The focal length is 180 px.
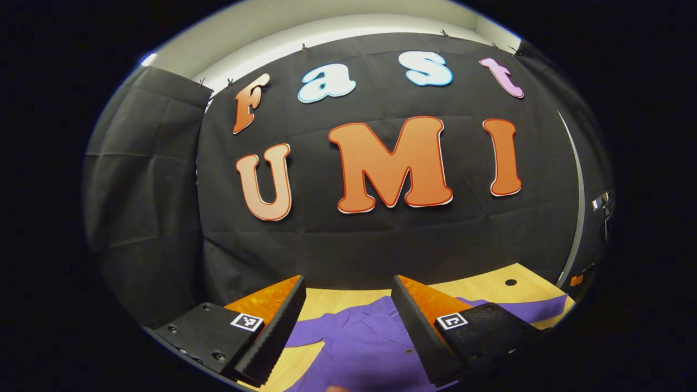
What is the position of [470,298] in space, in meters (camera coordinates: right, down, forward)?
(0.441, 0.411, 0.421)

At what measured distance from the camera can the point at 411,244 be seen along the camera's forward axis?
1.970 ft

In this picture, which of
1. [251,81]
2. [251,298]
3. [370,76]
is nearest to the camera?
[251,298]

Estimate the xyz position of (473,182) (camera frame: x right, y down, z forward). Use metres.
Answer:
(0.425, -0.055, 0.500)

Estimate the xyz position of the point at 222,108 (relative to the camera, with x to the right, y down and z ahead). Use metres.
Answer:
(-0.751, -0.607, 0.746)

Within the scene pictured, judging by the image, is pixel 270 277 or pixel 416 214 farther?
pixel 270 277

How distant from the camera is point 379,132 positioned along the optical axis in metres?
0.558

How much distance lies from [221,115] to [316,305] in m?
1.224

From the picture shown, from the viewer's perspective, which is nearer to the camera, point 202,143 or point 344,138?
point 344,138

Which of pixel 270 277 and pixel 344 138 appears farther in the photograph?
pixel 270 277

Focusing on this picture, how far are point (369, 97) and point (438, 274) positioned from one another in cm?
83.0

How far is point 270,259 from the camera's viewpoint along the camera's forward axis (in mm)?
744

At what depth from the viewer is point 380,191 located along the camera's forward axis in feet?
1.897

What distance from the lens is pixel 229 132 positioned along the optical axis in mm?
747

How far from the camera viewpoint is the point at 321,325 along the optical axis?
442mm

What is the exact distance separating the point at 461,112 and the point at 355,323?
908 mm

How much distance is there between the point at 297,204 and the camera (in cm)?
67.3

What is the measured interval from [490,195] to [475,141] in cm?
22.1

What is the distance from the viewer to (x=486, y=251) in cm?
53.3

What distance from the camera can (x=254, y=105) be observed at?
688mm

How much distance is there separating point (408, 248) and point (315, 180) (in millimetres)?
447

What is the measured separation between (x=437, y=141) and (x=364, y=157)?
0.251 metres

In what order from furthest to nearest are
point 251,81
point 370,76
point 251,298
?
point 251,81 > point 370,76 > point 251,298
